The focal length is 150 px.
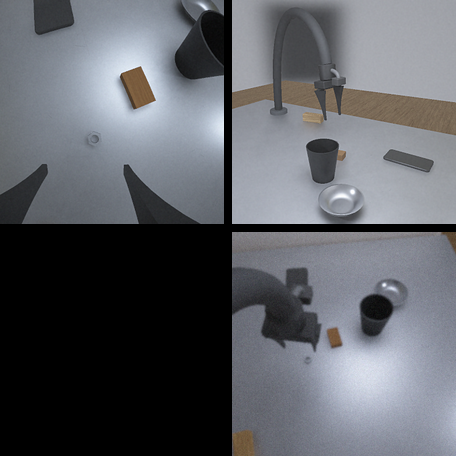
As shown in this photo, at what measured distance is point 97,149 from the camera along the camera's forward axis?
23.0cm

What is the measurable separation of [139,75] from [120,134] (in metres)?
0.093

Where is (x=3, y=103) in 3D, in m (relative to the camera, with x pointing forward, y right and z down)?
(0.221, -0.190, -0.017)

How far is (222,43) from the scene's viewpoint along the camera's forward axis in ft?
0.612

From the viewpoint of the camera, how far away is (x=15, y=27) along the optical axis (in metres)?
0.227

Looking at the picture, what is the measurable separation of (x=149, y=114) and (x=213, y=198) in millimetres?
241

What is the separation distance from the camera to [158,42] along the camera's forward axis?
24.5 centimetres

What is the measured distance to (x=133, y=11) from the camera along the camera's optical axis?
245mm

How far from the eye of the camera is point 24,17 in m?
0.229

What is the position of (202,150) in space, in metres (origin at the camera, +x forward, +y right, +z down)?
(0.243, 0.168, 0.068)

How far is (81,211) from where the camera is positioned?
8.80 inches

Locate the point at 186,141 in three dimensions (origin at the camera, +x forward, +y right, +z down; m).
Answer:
(0.241, 0.130, 0.050)

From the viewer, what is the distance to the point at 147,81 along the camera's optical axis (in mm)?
219

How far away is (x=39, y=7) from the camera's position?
224mm
